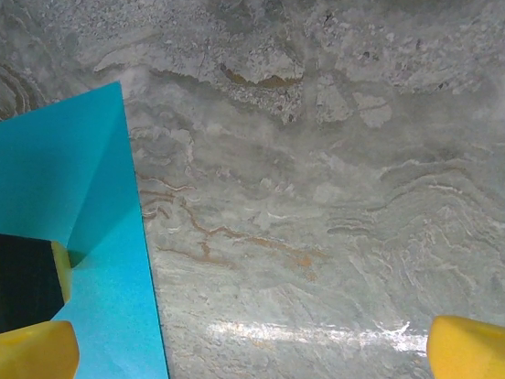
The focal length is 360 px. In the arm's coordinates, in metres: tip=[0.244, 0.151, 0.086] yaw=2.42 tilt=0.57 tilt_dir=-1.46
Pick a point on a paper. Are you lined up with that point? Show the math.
Paper: at (48, 173)
Where the gripper would land: (322, 268)
Gap right in the image ≈ -0.173 m
Gap up in the image ≈ 0.046 m
Image right, in the arm's axes = (cos(yaw), sin(yaw)) = (cos(2.42), sin(2.42)) = (-0.751, 0.661)
Image up, in the arm's axes = (-sin(yaw), cos(yaw)) = (-0.661, -0.751)
Move = gap right × image right + gap up × image up = -0.173 × (-0.751, 0.661) + 0.046 × (-0.661, -0.751) = (0.100, -0.149) m
Goal = tip + move = (0.244, 0.151) + (0.100, -0.149) = (0.344, 0.002) m
Distance to move = √(0.100² + (-0.149)²) = 0.179 m
Lined up (within 0.02 m)? 0.179 ≥ 0.02, so no
